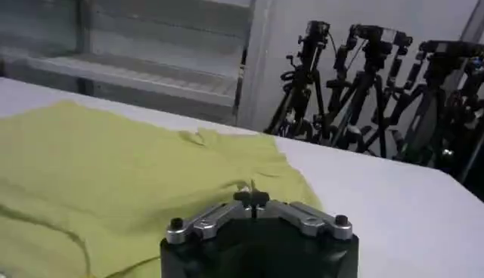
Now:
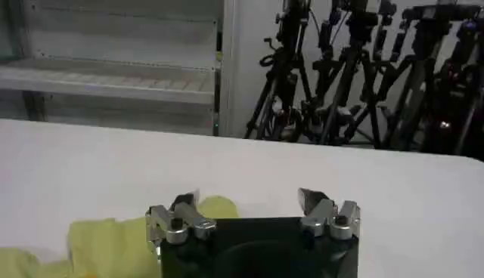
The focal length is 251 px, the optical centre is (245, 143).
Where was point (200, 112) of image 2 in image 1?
[221, 115]
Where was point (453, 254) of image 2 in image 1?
[379, 219]
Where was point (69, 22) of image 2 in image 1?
[124, 26]
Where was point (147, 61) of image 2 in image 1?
[182, 65]
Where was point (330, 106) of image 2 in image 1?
[340, 122]
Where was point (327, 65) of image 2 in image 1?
[340, 85]
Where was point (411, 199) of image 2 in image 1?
[366, 186]
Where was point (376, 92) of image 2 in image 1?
[388, 116]
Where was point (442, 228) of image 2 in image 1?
[381, 205]
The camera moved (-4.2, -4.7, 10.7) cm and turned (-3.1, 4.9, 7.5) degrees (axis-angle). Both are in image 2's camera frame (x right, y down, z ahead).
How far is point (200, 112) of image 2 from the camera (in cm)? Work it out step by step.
Match in image 1: (221, 115)
Lens distortion: small
Corrected for the turn = (221, 115) rotated by (3.1, -4.9, -7.5) degrees = (194, 106)
Disparity in x = 194 - 200 = -6 px, too small to triangulate
Estimated depth: about 124.7 cm
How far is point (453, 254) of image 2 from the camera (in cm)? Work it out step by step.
Match in image 1: (379, 219)
Lens distortion: small
Corrected for the turn = (379, 219) rotated by (3.1, -4.9, -7.5) degrees = (358, 186)
Disparity in x = 358 - 453 = -95 px
Pixels from centre = 358 - 245 = 113 px
Depth = (focal length * move right - pixels from centre * move ahead) / disparity = (251 * (-4.2) - 113 * 10.7) / (-95) = (-1054.2 - 1209.1) / (-95) = -2263.3 / (-95) = 23.8 cm
